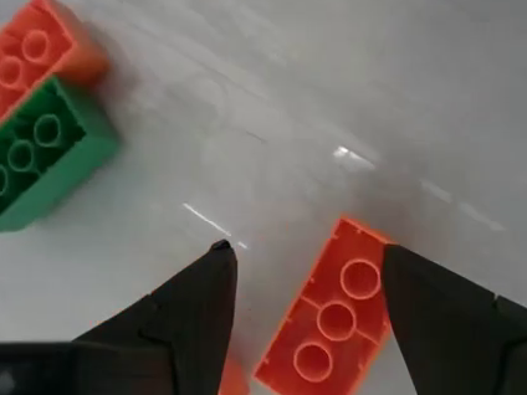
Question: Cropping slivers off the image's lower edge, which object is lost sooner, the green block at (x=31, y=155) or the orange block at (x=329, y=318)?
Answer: the orange block

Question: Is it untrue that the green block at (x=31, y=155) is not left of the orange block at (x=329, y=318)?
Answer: yes

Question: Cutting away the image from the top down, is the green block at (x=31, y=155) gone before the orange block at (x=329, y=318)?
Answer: yes

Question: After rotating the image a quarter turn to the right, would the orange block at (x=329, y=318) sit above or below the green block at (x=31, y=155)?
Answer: below

